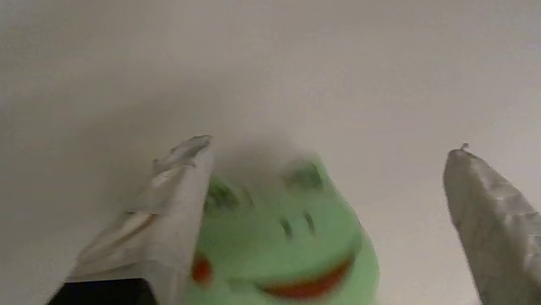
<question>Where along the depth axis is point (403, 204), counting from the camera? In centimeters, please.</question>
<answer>38.1 cm</answer>
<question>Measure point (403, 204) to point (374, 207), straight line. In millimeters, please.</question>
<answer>31 mm</answer>
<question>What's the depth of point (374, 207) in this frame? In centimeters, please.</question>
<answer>37.5 cm</answer>
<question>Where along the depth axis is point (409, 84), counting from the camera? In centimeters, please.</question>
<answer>41.8 cm</answer>
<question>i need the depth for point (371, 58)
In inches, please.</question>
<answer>16.4 in</answer>
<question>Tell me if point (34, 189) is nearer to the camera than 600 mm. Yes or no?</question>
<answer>yes</answer>
